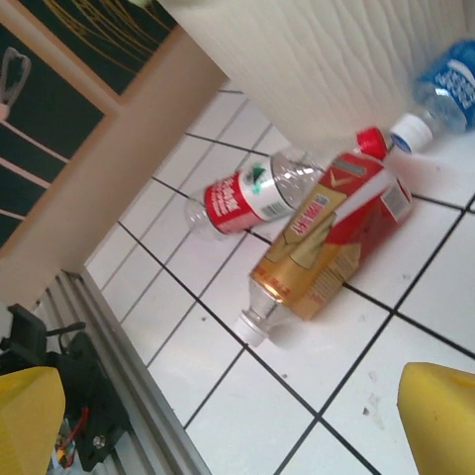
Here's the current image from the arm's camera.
Input: How far left/right must the TCP travel to sit in line with the blue-labelled bottle at x=462, y=86, in centimeters?
Output: 18.7 centimeters right.
Input: How much reach is still needed along the approach axis to get level with the blue-labelled bottle at x=462, y=86, in centimeters?
Output: 26.0 centimeters.
Input: Is the blue-labelled bottle at x=462, y=86 higher or lower than the gripper's aim point in the wrist camera, and by what distance, in centimeters?
Output: 4.6 centimeters up.
